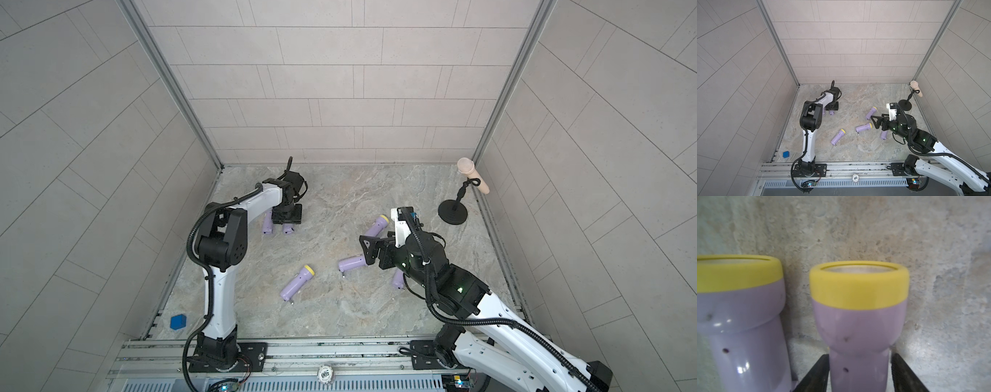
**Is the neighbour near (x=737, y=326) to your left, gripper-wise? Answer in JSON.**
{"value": true}

